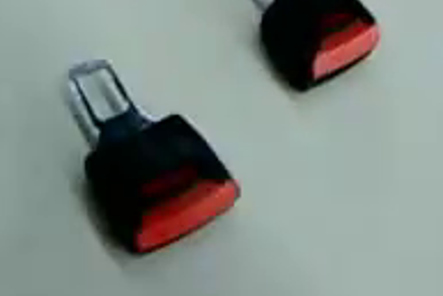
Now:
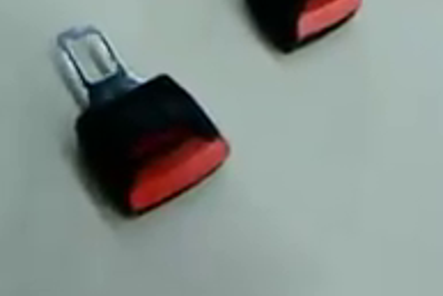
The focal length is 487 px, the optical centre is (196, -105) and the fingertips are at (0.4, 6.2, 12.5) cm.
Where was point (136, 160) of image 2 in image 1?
[144, 200]
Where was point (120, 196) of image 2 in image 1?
[127, 235]
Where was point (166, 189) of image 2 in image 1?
[174, 230]
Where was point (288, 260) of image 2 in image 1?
out of view
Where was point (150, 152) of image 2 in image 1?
[159, 193]
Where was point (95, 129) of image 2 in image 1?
[104, 167]
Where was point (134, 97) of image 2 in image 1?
[146, 136]
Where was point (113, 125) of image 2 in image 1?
[124, 162]
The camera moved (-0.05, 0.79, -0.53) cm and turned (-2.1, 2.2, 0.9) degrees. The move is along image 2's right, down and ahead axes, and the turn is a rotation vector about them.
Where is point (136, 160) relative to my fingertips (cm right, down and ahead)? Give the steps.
In image 1: (144, 200)
Lens distortion: too large to triangulate
Estimated depth ≈ 16.1 cm
Right of the camera ≈ -2.2 cm
Down from the camera ≈ 9.9 cm
Offset = (right, down, depth) - fingertips = (-2.2, 9.9, 16.1) - (0.4, 6.2, 12.5) = (-2.6, 3.7, 3.6) cm
Between the fingers? no
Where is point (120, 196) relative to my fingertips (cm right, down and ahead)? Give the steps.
In image 1: (127, 235)
Lens distortion: too large to triangulate
Estimated depth ≈ 15.8 cm
Right of the camera ≈ -2.9 cm
Down from the camera ≈ 11.5 cm
Offset = (right, down, depth) - fingertips = (-2.9, 11.5, 15.8) - (0.4, 6.2, 12.5) = (-3.3, 5.3, 3.3) cm
Between the fingers? no
